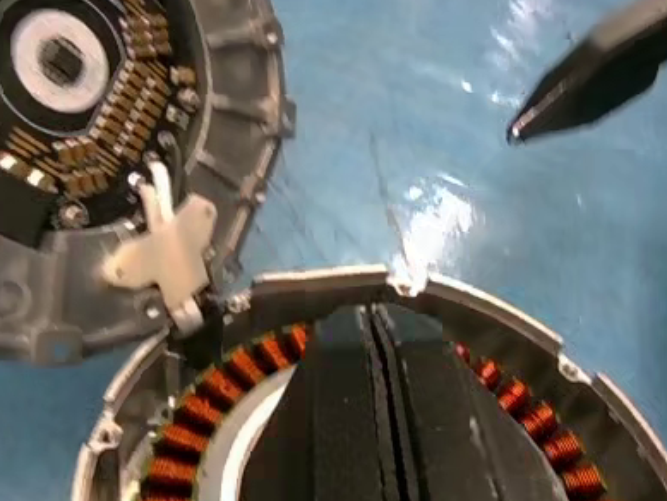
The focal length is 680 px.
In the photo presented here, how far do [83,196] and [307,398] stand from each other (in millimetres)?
56

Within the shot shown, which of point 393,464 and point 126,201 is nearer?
point 393,464

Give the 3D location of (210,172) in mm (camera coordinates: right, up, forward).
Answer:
(-23, 14, 124)

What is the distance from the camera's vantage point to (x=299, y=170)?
203mm

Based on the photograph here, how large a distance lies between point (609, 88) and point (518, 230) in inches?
1.95

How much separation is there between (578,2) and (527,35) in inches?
2.47

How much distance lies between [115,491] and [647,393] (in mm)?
135

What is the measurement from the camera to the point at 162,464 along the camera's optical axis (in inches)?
4.20

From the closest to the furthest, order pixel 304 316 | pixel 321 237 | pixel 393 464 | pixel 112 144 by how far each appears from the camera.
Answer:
pixel 393 464, pixel 112 144, pixel 304 316, pixel 321 237

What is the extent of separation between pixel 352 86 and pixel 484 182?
0.060 m

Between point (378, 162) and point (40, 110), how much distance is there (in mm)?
129

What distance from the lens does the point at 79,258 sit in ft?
0.344

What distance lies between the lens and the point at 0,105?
98 mm

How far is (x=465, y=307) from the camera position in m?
0.136

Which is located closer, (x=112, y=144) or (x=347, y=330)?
(x=347, y=330)

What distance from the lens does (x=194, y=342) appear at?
121 millimetres

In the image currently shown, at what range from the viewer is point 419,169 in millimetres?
220

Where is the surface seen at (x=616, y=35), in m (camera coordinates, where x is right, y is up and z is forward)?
(0.074, 0.056, 0.180)

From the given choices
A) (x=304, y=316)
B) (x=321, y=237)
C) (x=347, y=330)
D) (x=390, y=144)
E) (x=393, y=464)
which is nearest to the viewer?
(x=393, y=464)

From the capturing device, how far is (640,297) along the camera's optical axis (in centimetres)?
20.1

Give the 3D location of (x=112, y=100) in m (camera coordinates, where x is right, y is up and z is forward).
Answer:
(-0.037, 0.025, 0.111)

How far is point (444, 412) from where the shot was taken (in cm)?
7.3
